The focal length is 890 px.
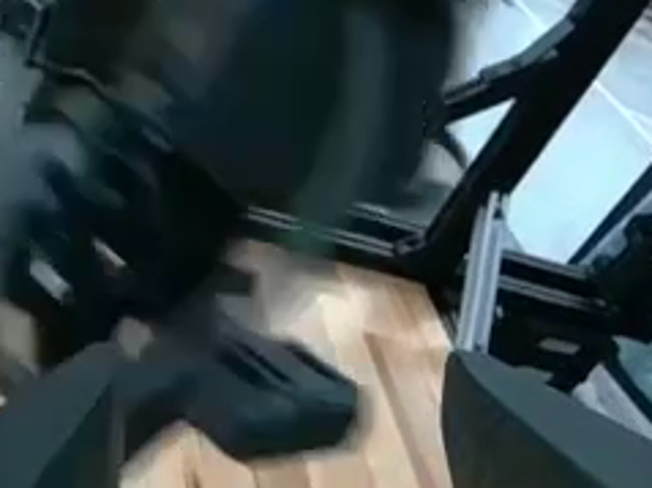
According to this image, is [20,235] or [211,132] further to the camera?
[20,235]

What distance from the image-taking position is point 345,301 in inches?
29.60

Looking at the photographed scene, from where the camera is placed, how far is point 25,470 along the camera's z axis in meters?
0.070

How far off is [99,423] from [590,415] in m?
0.048

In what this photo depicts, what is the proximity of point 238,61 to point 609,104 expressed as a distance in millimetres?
4202

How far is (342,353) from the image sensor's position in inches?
27.26

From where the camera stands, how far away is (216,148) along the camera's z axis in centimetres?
19.5

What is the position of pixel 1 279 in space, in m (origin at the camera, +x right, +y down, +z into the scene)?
(-0.087, 0.009, 0.227)

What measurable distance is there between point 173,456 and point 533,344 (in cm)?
48.1

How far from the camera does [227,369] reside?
239 millimetres

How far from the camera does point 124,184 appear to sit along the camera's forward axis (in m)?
0.248

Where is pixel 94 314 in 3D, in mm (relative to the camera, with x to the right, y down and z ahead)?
(-68, 20, 250)

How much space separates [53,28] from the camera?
627mm

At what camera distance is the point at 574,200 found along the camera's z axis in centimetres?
327.6

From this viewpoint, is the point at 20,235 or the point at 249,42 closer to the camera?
the point at 249,42

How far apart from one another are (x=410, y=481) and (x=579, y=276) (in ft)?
1.322

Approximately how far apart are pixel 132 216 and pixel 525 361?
0.719 meters

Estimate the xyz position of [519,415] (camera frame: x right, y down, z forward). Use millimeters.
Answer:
(18, 17, 88)

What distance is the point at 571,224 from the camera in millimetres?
3105

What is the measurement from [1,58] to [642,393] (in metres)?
2.134
